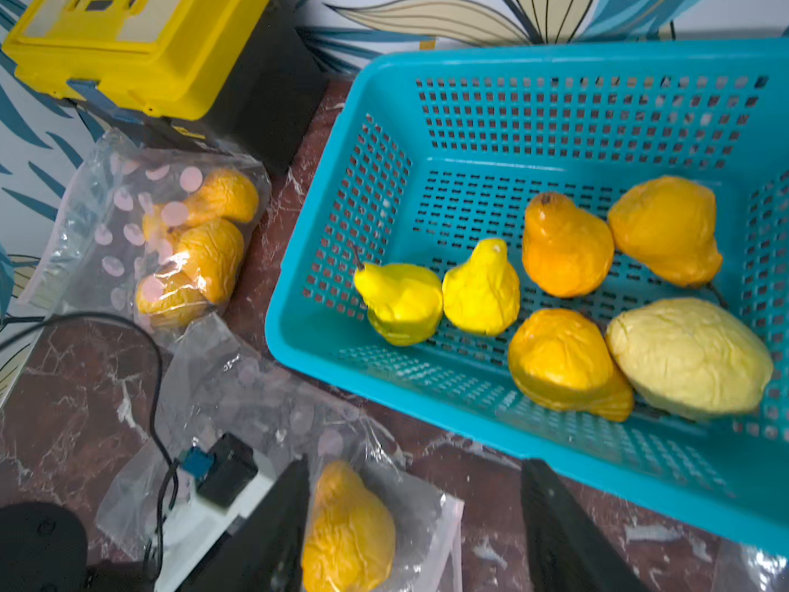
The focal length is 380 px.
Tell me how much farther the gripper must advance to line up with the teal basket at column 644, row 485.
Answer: 2.3 inches
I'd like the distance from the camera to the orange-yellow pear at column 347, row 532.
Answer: 10.8 inches
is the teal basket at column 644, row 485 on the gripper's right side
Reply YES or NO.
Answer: YES
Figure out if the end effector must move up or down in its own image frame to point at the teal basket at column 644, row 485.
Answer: down
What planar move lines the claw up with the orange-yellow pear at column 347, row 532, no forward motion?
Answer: left 1.9 inches, then down 7.7 inches
